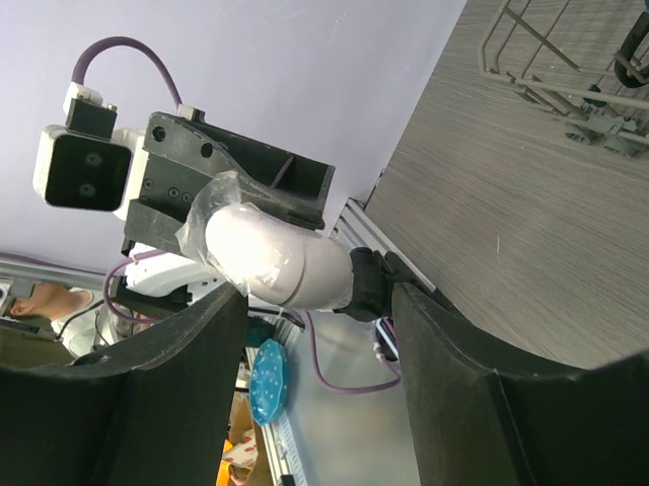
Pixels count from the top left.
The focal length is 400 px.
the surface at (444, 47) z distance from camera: 67.9 cm
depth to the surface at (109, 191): 23.2 cm
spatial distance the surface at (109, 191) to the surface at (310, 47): 54.8 cm
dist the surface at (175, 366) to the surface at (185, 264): 36.3 cm
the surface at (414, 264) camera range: 62.1 cm
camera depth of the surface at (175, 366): 7.6 cm
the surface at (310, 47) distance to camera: 67.6 cm
